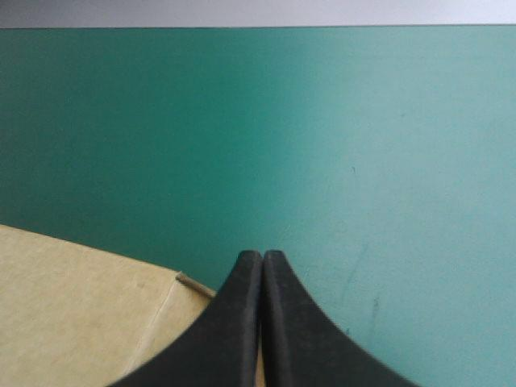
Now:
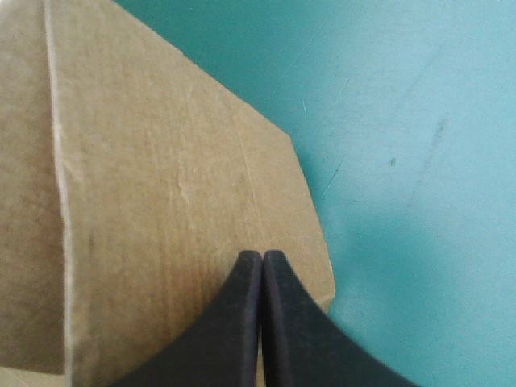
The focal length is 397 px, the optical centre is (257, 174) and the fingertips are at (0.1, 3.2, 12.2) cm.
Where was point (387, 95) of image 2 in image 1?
[336, 280]
